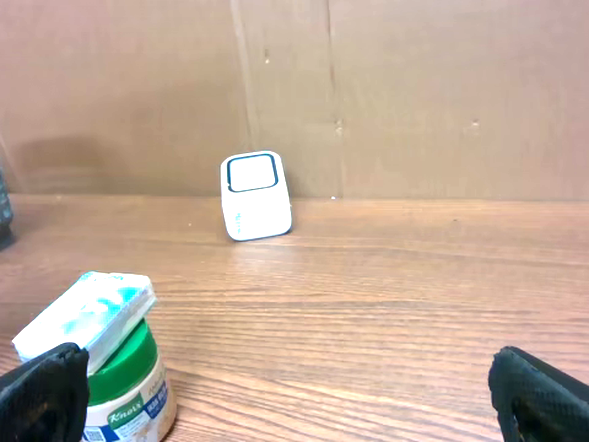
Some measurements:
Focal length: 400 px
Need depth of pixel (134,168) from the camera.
77.7 centimetres.

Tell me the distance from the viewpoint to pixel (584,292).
37.1 centimetres.

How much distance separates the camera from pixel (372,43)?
53.4 centimetres.

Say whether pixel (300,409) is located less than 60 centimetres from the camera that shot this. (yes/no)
Yes.

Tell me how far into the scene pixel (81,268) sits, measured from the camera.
54.0 centimetres.

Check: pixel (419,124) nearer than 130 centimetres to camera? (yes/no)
Yes.

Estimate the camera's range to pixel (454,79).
51.9 centimetres.

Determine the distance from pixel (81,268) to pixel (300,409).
38.7 centimetres.

